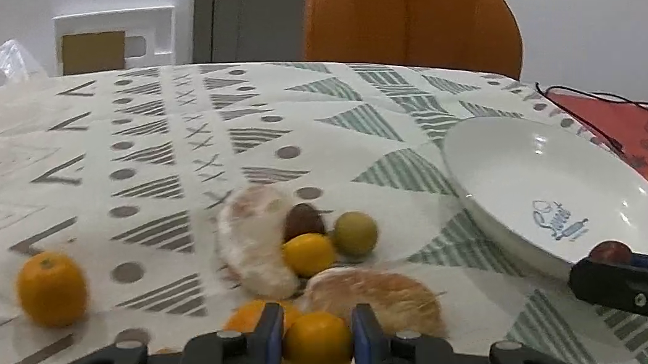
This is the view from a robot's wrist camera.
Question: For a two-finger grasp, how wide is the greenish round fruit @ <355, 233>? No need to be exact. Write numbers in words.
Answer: Twenty-eight millimetres

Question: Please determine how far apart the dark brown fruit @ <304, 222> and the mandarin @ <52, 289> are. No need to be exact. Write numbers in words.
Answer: One hundred forty-five millimetres

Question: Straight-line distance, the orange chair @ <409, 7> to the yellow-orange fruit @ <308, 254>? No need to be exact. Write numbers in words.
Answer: Seven hundred nineteen millimetres

